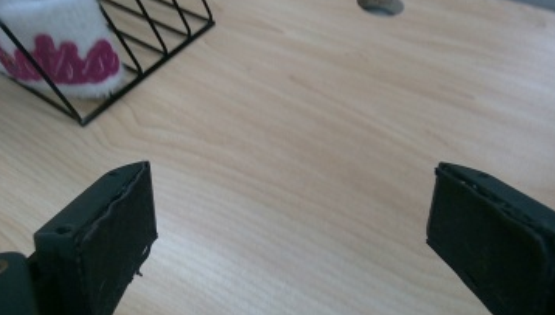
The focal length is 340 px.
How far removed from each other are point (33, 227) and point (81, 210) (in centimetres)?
17.0

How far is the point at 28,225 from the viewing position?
0.195 meters

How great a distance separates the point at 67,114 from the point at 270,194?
16.5cm

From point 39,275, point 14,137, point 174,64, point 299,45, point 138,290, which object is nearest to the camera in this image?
point 39,275

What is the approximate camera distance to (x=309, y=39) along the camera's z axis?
1.047 feet

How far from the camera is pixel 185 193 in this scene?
0.216 m

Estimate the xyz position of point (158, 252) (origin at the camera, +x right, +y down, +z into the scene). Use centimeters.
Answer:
(-6.9, 5.5, 19.2)

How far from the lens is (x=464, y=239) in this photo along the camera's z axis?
0.082 metres

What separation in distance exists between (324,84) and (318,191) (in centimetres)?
10.3

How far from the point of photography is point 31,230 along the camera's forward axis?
0.194 meters

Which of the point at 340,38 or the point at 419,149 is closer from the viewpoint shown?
the point at 419,149

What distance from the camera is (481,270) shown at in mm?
78

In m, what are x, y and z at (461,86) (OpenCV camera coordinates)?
(0.156, -0.061, 0.292)

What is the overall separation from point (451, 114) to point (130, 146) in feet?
0.807

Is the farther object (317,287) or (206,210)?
(206,210)

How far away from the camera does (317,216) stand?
0.213 metres

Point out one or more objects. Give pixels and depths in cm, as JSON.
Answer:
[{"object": "hat", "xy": [56, 41], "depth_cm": 20.9}]

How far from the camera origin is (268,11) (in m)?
0.342
